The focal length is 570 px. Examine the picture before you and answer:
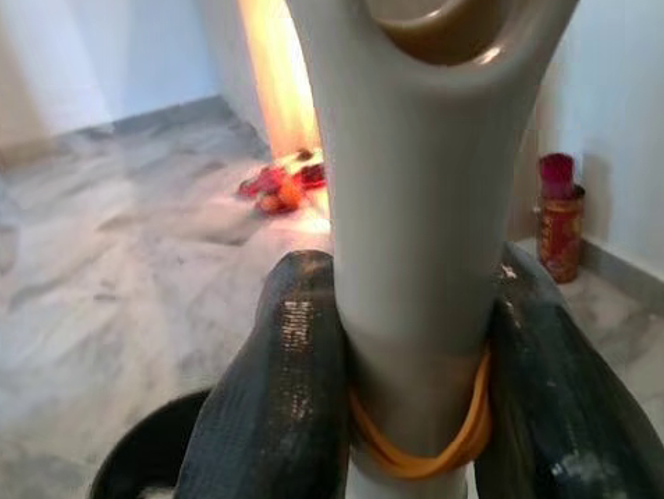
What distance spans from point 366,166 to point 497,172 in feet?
0.05

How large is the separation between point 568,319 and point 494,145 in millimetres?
26

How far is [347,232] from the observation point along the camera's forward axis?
0.07 metres

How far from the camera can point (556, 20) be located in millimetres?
62

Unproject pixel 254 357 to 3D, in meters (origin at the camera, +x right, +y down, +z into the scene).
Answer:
(-0.009, 0.012, 0.066)

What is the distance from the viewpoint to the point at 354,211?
0.06 meters

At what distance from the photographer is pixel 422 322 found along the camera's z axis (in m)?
0.07

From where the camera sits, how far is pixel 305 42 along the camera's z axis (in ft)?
0.20

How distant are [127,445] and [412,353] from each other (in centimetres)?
78.4

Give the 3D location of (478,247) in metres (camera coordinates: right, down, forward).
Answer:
(0.017, 0.000, 0.063)

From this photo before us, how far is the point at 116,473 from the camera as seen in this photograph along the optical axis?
2.450ft

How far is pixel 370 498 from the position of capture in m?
0.09

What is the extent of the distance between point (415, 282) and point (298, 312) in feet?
0.05

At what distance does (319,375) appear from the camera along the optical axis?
6.3 centimetres

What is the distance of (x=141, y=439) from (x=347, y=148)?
0.81 m

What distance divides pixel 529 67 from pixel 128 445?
2.651ft

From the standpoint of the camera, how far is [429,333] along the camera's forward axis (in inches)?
2.62

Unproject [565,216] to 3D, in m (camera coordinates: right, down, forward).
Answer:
(0.511, -0.072, 1.209)
